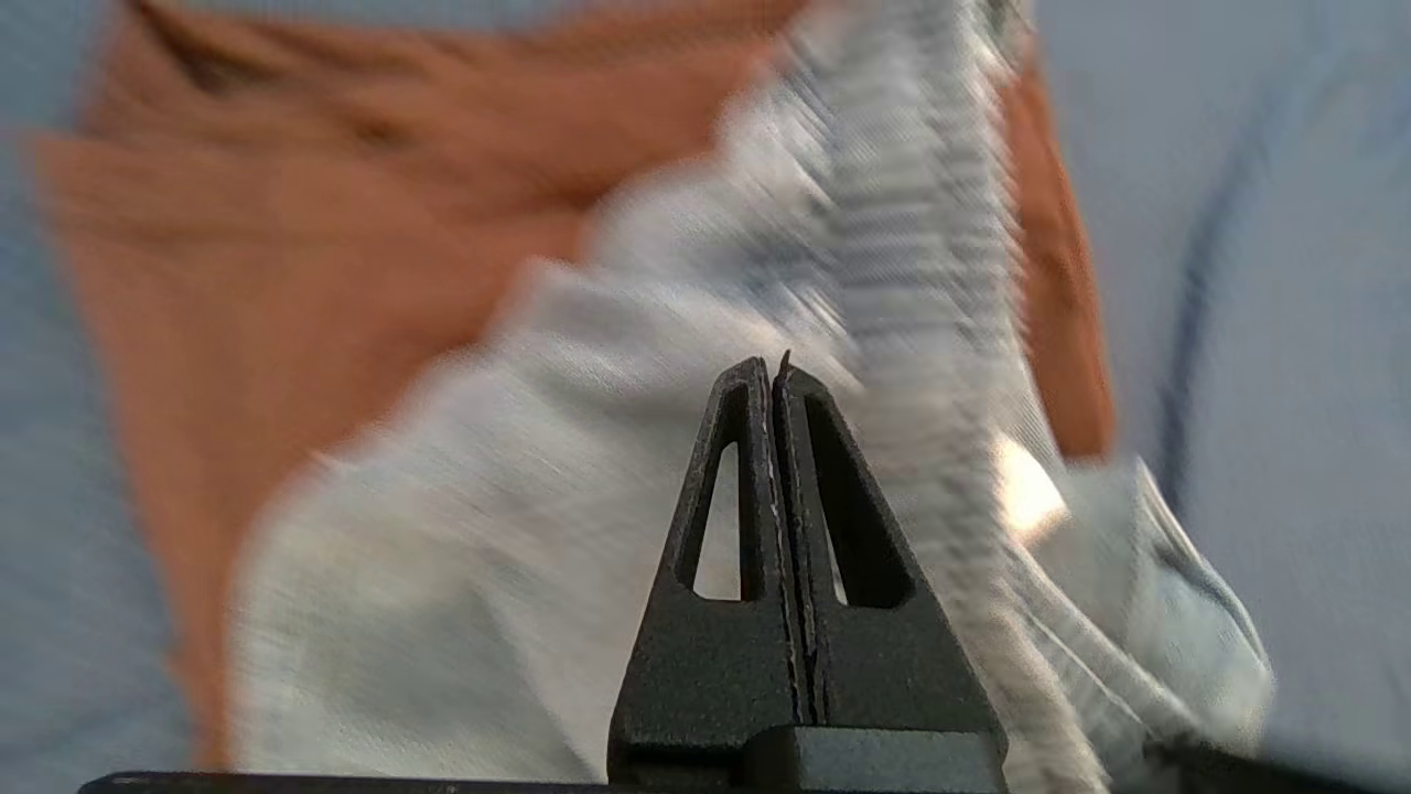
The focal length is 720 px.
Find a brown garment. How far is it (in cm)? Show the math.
Location: (315, 180)
Edge pixels: (100, 63), (458, 346)
Apparent size = √((458 - 100)² + (346 - 63)²) = 456 px
True size ≈ 11.8 cm
Distance from the camera = focal length × true size / apparent size = 720 × 11.8 / 456 = 18.6 cm
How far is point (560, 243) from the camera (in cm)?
21.5
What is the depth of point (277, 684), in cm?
16.9
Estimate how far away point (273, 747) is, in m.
0.17
